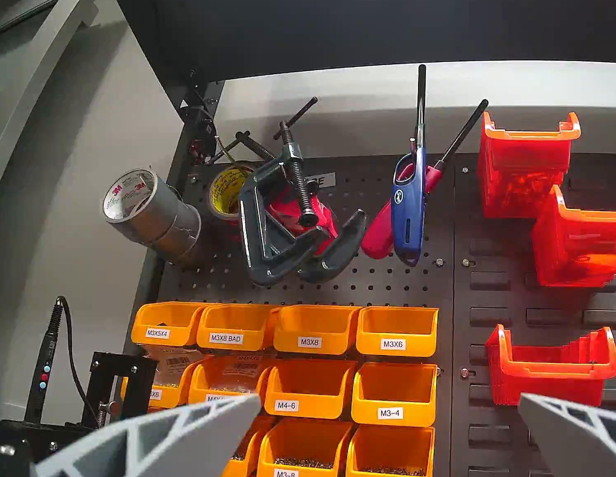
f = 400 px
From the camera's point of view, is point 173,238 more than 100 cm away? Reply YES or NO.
NO

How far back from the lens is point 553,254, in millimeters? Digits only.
399

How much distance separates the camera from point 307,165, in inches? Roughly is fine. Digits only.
26

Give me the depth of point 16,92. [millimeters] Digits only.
994

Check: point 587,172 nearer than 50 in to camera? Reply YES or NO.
YES

